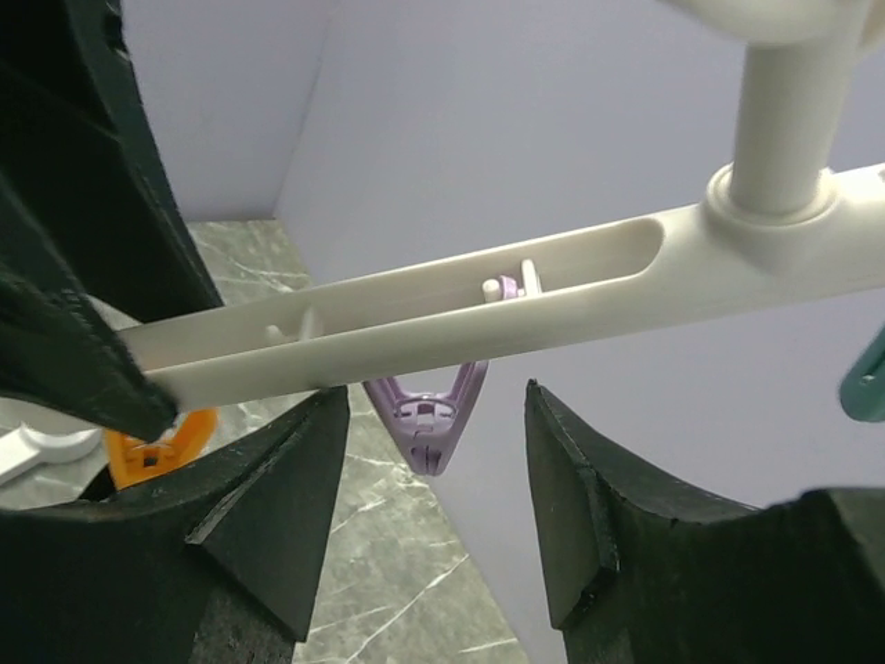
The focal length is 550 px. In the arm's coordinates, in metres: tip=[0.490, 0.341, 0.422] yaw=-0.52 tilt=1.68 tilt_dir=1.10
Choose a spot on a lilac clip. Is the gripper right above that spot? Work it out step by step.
Lilac clip: pixel (425, 422)
Going straight down, the gripper lands at: (433, 396)
Gap right in the picture ≈ 0.001 m
Gap up in the picture ≈ -0.004 m
Picture right, in the arm's axes = (cos(yaw), sin(yaw)) = (cos(-0.52), sin(-0.52)) = (0.868, -0.497)
Picture up, in the arm's axes = (-sin(yaw), cos(yaw)) = (0.497, 0.868)
Move = gap right · picture right + gap up · picture up = 0.001 · (0.868, -0.497) + (-0.004) · (0.497, 0.868) = (-0.001, -0.004) m
Goal = tip + move = (0.490, 0.341) + (-0.001, -0.004) = (0.489, 0.337) m
Distance to move = √((-0.001)² + (-0.004)²) = 0.004 m
Lined up (within 0.02 m)? 0.004 < 0.02, so yes
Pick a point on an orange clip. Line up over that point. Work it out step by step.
Orange clip: pixel (136, 462)
Going straight down, the gripper lands at: (433, 396)
Gap right in the picture ≈ -0.072 m
Gap up in the picture ≈ -0.005 m
Picture right, in the arm's axes = (cos(yaw), sin(yaw)) = (cos(-0.52), sin(-0.52)) = (0.868, -0.497)
Picture up, in the arm's axes = (-sin(yaw), cos(yaw)) = (0.497, 0.868)
Move = gap right · picture right + gap up · picture up = -0.072 · (0.868, -0.497) + (-0.005) · (0.497, 0.868) = (-0.065, 0.031) m
Goal = tip + move = (0.490, 0.341) + (-0.065, 0.031) = (0.425, 0.372) m
Distance to move = √((-0.065)² + 0.031²) = 0.072 m
Lined up before the move (within 0.02 m)? 0.072 ≥ 0.02, so no
